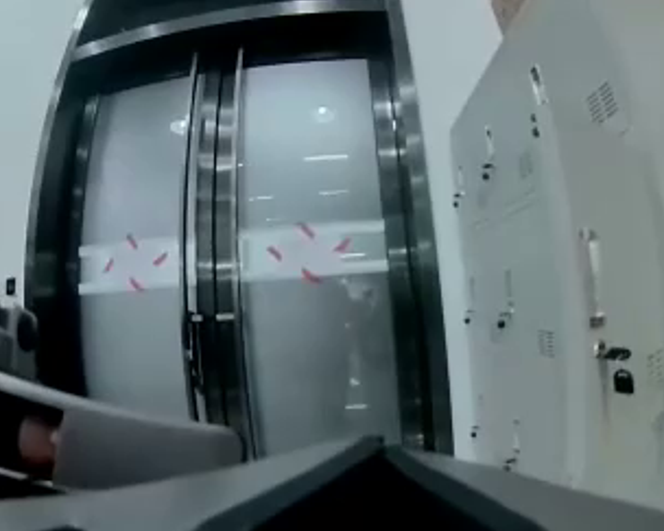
[request] How far back from the lens is point (584,145)?
[reply] 0.49 meters
[request] camera to point (195,186) distance pls
[reply] 1.56 meters
[request] Range to point (444,178)?
[reply] 1.29 meters
[request] Let me know the depth of point (169,278).
[reply] 1.50 meters
[request] Camera-to-point (409,289) range?
[reply] 1.44 meters
[request] Is point (191,326) more distant from the camera than 0.9 meters? Yes or no?
[reply] yes
